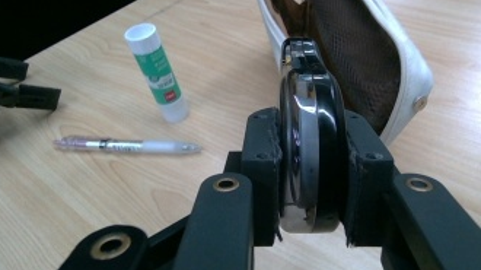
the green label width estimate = 2 cm
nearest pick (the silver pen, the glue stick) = the glue stick
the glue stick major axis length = 10 cm
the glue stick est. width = 2 cm
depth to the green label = 26 cm
